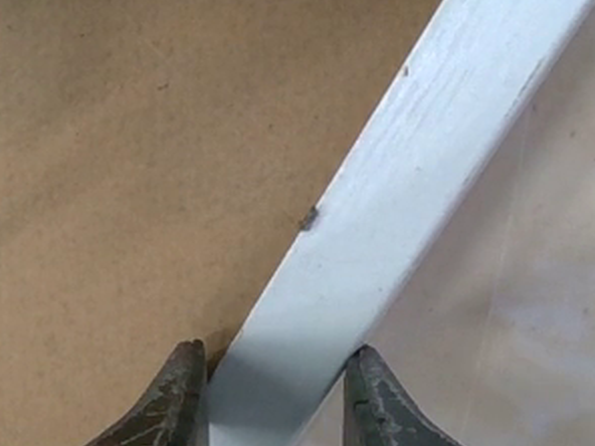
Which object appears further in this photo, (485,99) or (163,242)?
(163,242)

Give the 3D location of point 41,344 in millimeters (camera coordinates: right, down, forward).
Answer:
(-48, 23, 164)

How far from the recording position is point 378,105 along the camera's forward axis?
0.136 m

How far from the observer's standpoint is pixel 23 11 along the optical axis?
0.506 ft

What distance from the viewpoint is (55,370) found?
0.536 feet

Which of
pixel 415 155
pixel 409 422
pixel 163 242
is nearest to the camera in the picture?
pixel 409 422

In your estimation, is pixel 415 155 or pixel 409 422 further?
pixel 415 155

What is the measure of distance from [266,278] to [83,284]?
36 millimetres

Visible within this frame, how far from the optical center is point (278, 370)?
0.142m

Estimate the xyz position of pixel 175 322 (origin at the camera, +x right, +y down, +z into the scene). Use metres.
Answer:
(-0.021, 0.018, 0.153)

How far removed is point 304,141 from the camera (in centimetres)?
14.1

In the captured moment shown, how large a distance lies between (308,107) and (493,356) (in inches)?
2.26

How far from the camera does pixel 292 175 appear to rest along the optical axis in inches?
5.60

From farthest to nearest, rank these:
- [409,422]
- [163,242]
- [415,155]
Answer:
[163,242] → [415,155] → [409,422]

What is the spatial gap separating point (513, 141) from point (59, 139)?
0.080 metres

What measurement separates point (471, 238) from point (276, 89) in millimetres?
45

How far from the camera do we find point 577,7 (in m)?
0.120

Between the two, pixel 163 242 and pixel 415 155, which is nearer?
pixel 415 155

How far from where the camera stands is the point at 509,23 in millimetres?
123

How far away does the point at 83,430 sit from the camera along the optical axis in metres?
0.163

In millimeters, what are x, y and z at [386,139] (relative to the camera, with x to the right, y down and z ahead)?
(13, -12, 131)

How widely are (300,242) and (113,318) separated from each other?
4.2cm
